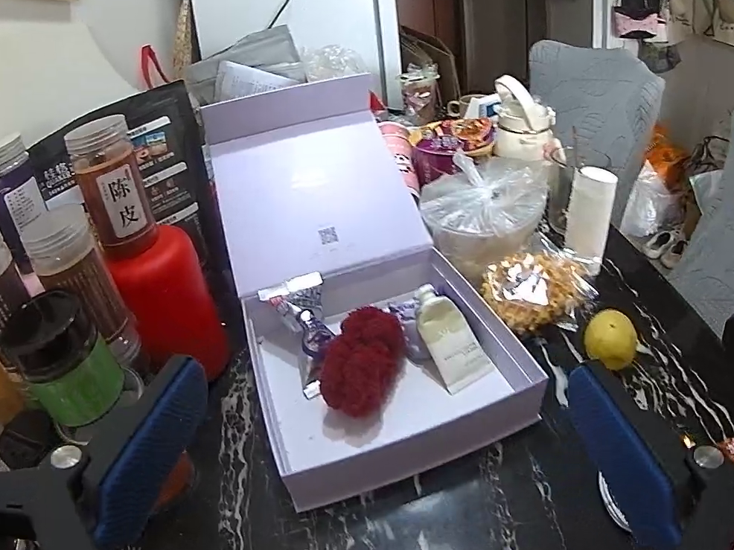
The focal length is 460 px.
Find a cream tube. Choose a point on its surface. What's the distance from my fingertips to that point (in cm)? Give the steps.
Where the fingertips would meet: pixel (381, 348), depth ≈ 13.1 cm
Cream tube: pixel (452, 347), depth ≈ 41.3 cm
Forward = object depth − fingertip depth = 41.3 − 13.1 = 28.2 cm
Right of the fingertips ≈ 6.6 cm
Down from the fingertips ≈ 7.5 cm
Distance = √(forward² + right² + down²) = √(28.2² + 6.6² + 7.5²) = 29.9 cm
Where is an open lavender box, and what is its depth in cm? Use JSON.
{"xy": [406, 469], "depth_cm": 32.6}
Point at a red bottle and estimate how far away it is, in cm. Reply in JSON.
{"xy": [166, 298], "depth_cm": 36.9}
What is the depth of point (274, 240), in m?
0.495
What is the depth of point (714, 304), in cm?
59.2
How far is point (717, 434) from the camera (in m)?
0.304
